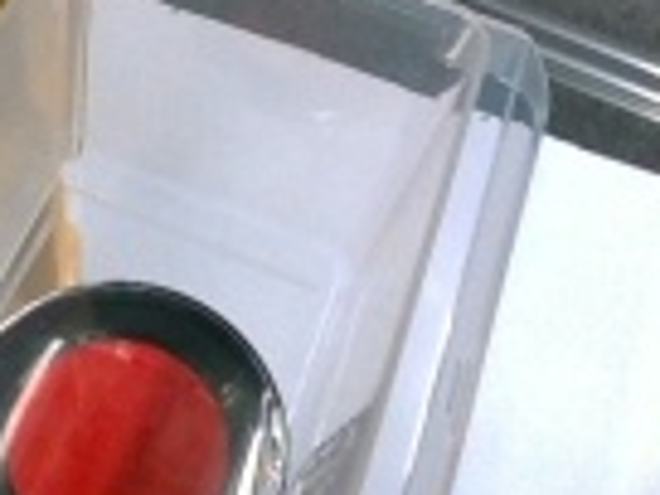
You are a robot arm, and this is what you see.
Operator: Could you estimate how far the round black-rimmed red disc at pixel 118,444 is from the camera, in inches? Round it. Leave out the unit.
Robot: 7
